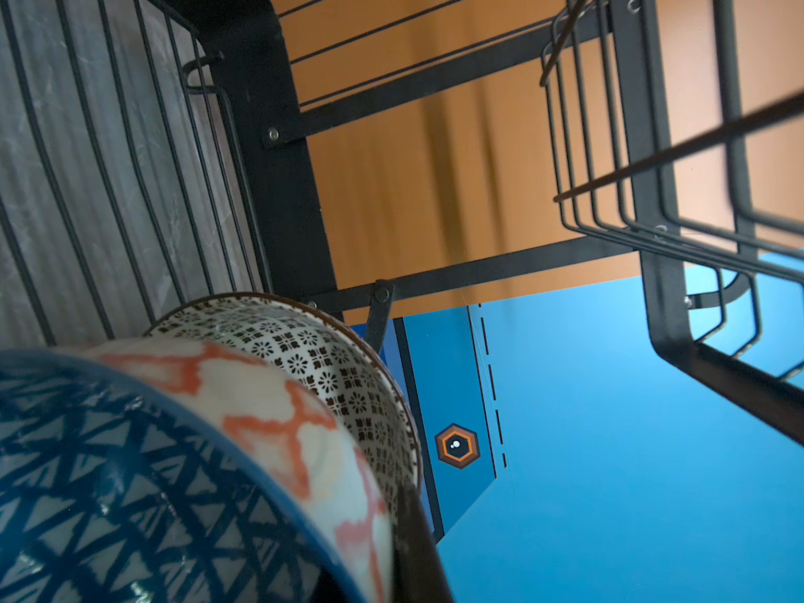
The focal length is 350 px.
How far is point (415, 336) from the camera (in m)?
0.35
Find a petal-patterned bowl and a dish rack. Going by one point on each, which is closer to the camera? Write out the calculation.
Petal-patterned bowl: pixel (264, 324), depth ≈ 13.4 cm
Dish rack: pixel (240, 233), depth ≈ 22.1 cm
Depths: 13.4 < 22.1
Closer: petal-patterned bowl
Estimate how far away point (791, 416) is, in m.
0.11
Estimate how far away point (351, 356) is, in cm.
13.9
